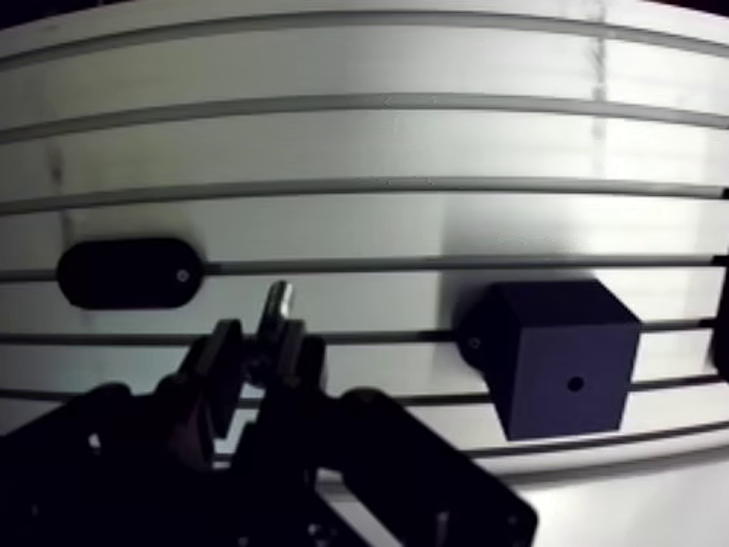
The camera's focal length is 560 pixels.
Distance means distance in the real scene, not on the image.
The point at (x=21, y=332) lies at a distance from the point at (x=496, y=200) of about 0.351 m.
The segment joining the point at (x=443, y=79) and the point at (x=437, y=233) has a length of 0.094 m.
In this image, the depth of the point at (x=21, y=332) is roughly 0.361 m.
